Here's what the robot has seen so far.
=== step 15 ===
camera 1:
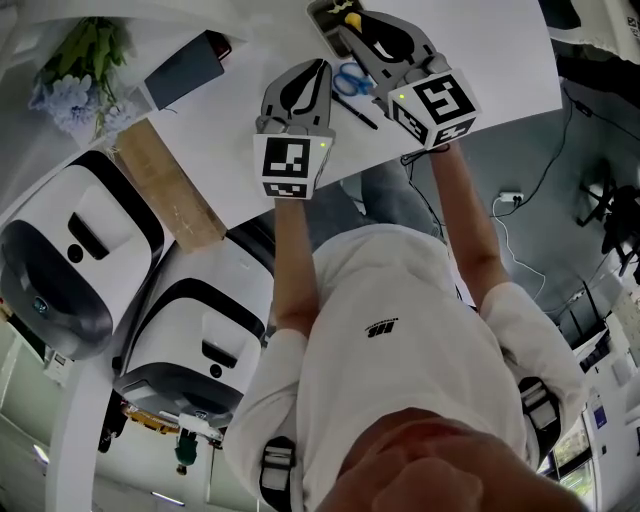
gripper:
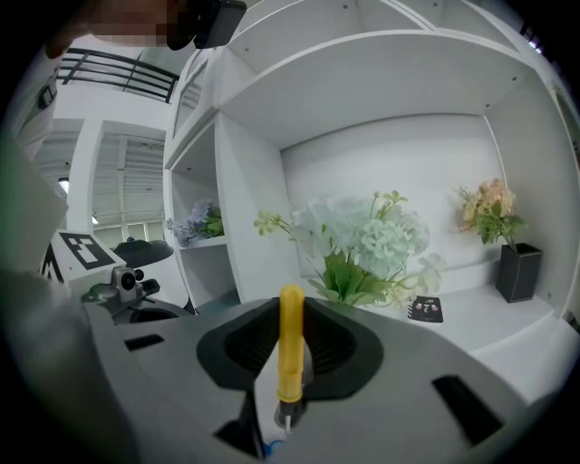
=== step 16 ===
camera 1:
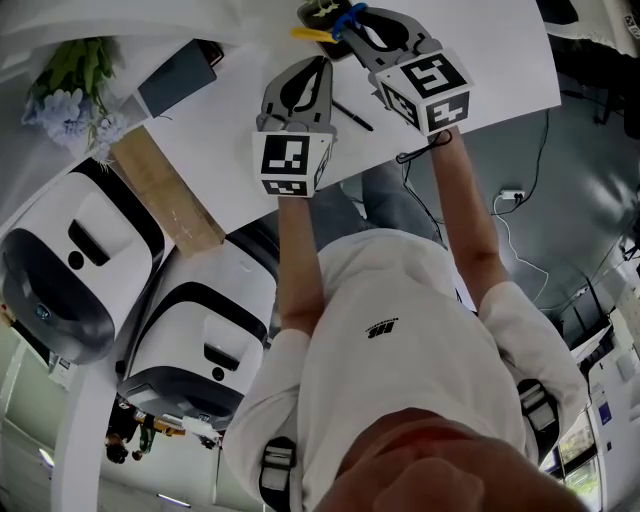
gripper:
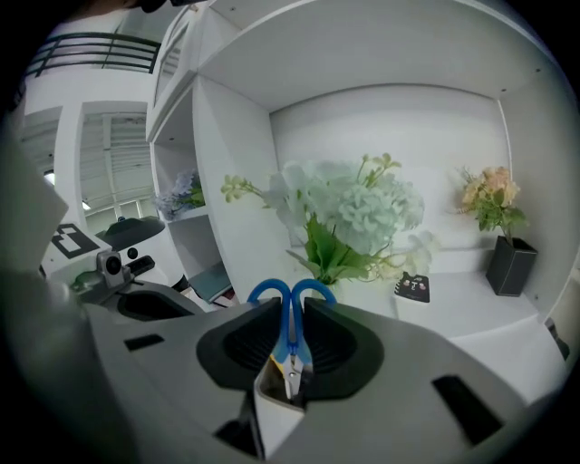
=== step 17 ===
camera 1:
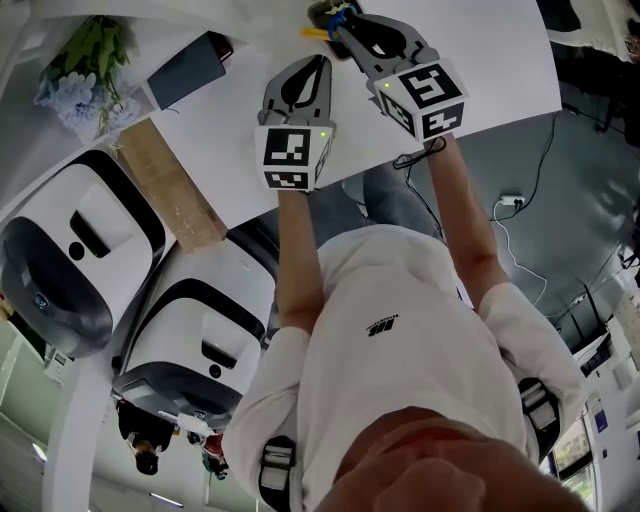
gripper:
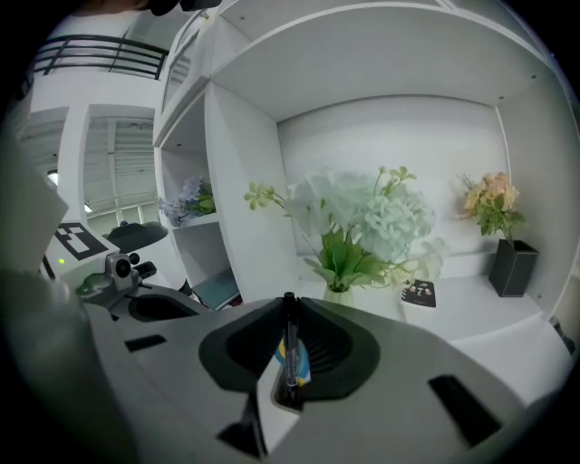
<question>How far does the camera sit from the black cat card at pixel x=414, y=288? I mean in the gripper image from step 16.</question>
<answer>about 0.237 m</answer>
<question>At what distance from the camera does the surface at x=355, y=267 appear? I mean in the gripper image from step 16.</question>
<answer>about 0.130 m</answer>
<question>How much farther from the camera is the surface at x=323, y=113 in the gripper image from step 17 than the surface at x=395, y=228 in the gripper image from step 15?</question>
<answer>0.214 m</answer>
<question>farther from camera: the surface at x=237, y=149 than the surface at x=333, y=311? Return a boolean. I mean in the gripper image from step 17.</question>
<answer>true</answer>
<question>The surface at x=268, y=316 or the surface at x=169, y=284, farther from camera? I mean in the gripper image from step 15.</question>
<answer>the surface at x=169, y=284</answer>
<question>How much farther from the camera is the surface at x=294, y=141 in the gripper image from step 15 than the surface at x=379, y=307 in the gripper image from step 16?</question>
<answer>0.124 m</answer>
